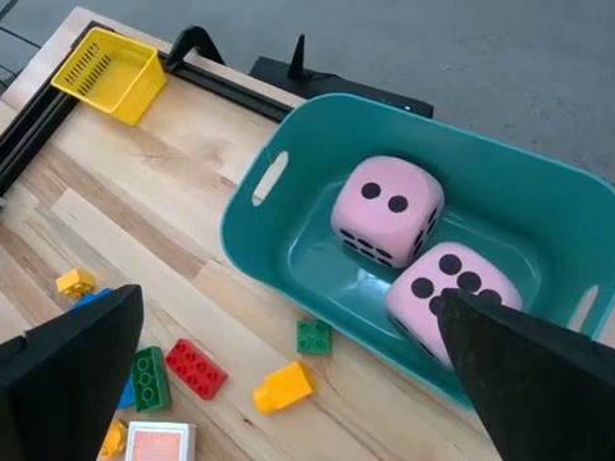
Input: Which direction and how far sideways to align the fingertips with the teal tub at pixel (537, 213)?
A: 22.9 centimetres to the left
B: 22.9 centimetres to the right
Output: B
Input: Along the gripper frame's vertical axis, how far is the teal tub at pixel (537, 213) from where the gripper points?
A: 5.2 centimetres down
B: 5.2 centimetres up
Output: A
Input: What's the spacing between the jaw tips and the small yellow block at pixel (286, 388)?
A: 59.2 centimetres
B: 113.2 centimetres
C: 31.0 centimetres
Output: C
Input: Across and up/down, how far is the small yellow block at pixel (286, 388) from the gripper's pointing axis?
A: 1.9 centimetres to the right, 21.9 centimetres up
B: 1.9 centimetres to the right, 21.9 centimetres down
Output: B
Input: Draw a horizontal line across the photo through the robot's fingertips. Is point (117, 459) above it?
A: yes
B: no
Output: B
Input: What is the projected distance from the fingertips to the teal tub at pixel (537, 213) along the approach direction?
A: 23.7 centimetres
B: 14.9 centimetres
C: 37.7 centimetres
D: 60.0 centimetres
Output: A
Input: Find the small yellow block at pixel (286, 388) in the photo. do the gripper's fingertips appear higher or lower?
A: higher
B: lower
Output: A
